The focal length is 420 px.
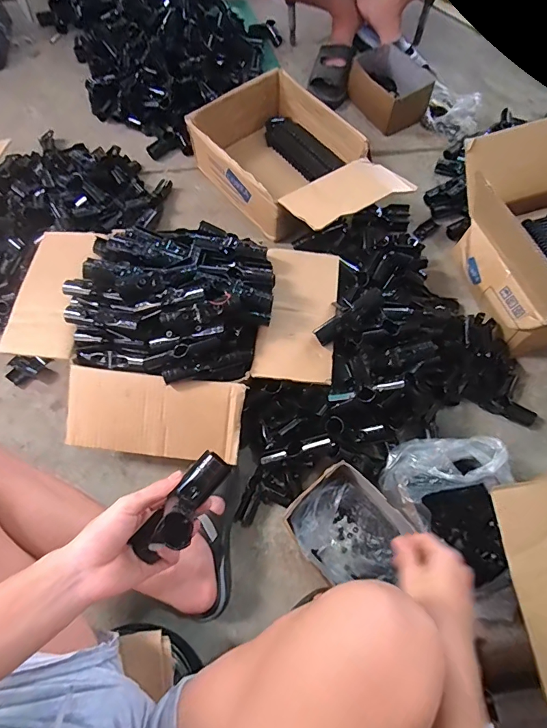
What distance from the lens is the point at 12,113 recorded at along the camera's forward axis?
1.140 meters

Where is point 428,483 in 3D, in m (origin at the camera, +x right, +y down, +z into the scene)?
(0.239, 0.184, 0.641)

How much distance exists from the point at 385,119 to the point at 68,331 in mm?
910

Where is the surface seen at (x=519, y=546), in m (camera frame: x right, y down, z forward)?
(0.339, 0.252, 0.573)

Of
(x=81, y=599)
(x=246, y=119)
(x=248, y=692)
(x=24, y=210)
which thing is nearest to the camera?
(x=248, y=692)

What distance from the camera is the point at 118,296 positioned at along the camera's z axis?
68.4 cm

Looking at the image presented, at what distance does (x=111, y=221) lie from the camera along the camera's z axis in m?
0.910

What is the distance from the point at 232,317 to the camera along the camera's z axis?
66.2cm

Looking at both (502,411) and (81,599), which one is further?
(502,411)

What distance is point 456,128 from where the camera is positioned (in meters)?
1.061

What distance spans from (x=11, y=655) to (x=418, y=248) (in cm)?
84.8

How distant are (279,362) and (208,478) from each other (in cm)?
29.6

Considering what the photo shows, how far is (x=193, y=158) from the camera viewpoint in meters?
1.072

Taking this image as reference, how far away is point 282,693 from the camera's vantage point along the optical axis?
330 millimetres

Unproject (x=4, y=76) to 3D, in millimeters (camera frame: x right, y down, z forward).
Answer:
(-782, -838, 1207)

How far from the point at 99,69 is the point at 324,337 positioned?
3.386 feet

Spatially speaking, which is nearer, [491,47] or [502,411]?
[502,411]

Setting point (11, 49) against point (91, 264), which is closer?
point (91, 264)

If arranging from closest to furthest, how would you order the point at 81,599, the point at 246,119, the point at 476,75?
the point at 81,599
the point at 246,119
the point at 476,75

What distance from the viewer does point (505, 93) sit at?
1130 mm

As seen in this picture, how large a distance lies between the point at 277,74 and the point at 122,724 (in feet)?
3.982

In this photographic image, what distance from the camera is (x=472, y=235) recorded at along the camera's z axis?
84.4 centimetres

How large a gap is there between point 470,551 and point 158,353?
0.616m
